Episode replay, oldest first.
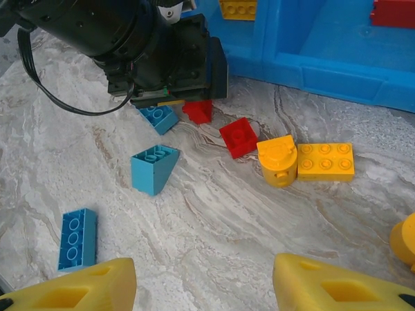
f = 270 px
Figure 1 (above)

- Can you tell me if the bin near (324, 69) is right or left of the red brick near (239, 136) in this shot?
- right
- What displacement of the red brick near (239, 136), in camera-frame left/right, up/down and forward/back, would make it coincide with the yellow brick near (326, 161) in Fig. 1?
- right: 0.073 meters, down: 0.028 meters, back: 0.044 meters
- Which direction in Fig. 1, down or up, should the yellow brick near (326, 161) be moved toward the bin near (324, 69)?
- up
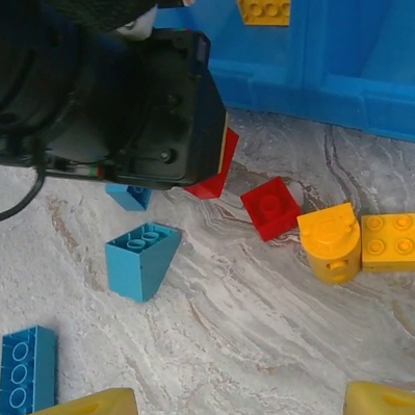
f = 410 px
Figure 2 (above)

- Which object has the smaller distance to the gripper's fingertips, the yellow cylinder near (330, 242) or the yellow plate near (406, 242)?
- the yellow cylinder
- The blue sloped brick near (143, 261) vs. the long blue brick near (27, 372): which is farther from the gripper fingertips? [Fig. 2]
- the long blue brick
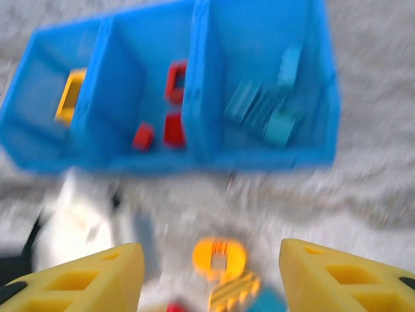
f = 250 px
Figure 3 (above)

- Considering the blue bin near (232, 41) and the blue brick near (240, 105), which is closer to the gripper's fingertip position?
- the blue brick
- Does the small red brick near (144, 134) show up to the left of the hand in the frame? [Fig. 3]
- yes
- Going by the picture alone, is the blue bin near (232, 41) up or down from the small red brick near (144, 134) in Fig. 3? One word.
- up
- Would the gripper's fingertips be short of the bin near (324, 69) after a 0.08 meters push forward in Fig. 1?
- yes
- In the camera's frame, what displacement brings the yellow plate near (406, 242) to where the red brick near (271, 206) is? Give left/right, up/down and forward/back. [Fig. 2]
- left: 0.077 meters, up: 0.026 meters, forward: 0.040 meters
